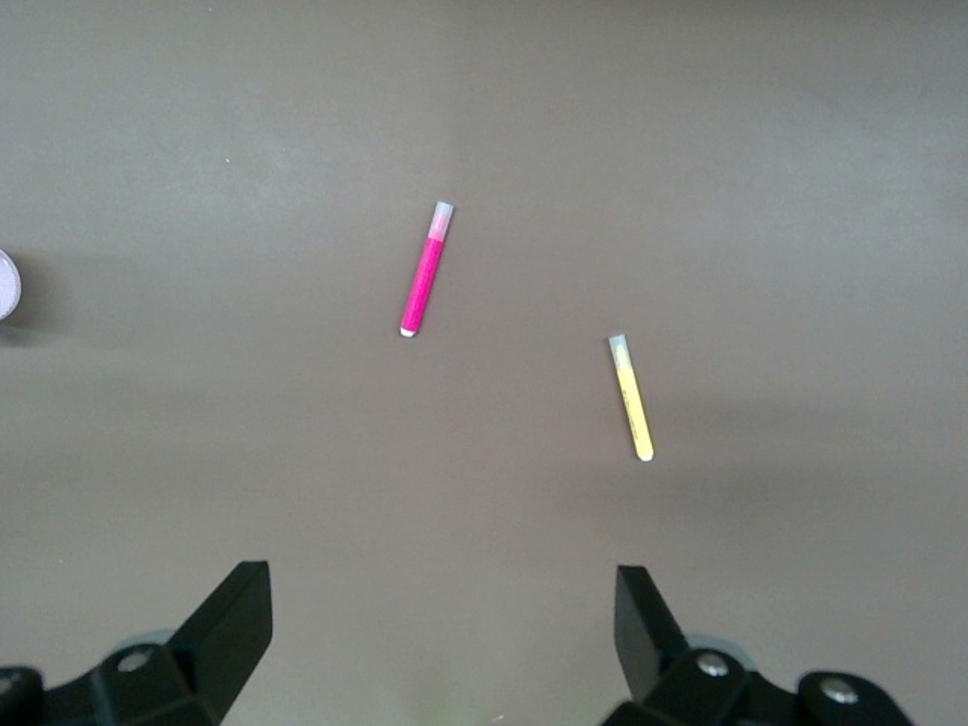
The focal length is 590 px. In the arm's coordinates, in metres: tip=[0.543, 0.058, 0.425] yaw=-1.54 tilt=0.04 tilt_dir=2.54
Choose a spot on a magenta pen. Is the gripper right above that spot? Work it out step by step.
Magenta pen: pixel (425, 271)
Where the gripper would land: (483, 359)
Error right in the picture: about -0.054 m
Error up in the picture: about 0.089 m
Picture right, in the arm's axes = (cos(yaw), sin(yaw)) = (cos(-1.54), sin(-1.54)) = (0.031, -1.000)
Picture up, in the arm's axes = (-sin(yaw), cos(yaw)) = (1.000, 0.031)
Move = error right * picture right + error up * picture up = -0.054 * (0.031, -1.000) + 0.089 * (1.000, 0.031) = (0.087, 0.057) m
New position = tip + move = (0.543, 0.058) + (0.087, 0.057) = (0.630, 0.115) m
Distance to move = sqrt(0.087^2 + 0.057^2) = 0.104 m
Lined up (within 0.02 m)? 0.104 >= 0.02, so no
